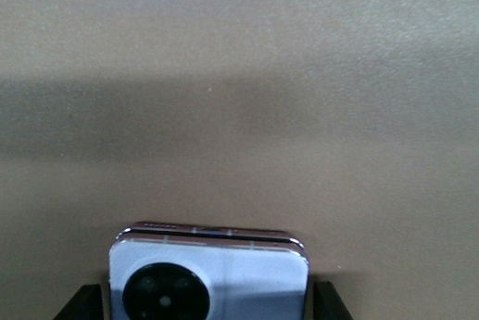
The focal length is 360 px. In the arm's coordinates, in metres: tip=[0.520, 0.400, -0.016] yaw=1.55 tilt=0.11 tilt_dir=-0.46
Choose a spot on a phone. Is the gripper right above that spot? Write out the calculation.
Phone: at (209, 310)
Going straight down, the gripper lands at: (208, 288)
Gap right in the image ≈ 0.005 m
Gap up in the image ≈ 0.012 m, ignoring height (the point only appears below the landing spot because of the viewpoint)
Image right, in the arm's axes = (cos(yaw), sin(yaw)) = (cos(1.55), sin(1.55)) = (0.021, 1.000)
Image up, in the arm's axes = (-sin(yaw), cos(yaw)) = (-1.000, 0.021)
Move = gap right * image right + gap up * image up = 0.005 * (0.021, 1.000) + 0.012 * (-1.000, 0.021) = (-0.012, 0.005) m
Target = tip + move = (0.520, 0.400) + (-0.012, 0.005) = (0.508, 0.405) m
Distance to move = sqrt((-0.012)^2 + 0.005^2) = 0.013 m
Lined up (within 0.02 m)? 0.013 < 0.02, so yes
